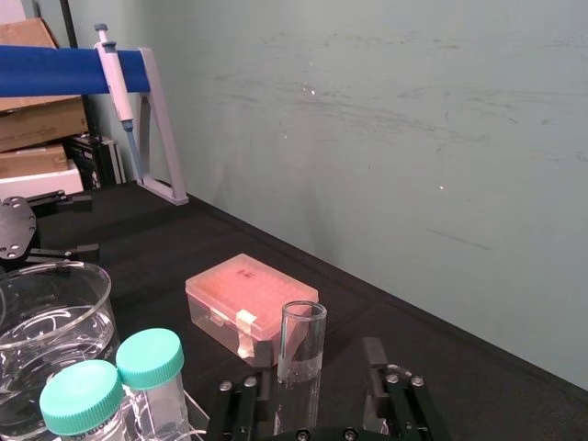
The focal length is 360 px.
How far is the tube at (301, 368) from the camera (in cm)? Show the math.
Real size ~ 1.7 cm
Edge pixels: (277, 366), (320, 370)
Apparent size = sqrt((320 - 277)**2 + (370 - 366)**2) = 43 px
Distance = focal length * real size / apparent size = 360 * 1.7 / 43 = 14.2 cm
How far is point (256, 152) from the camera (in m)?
0.997
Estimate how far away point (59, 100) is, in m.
1.563
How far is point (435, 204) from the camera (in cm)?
67.8
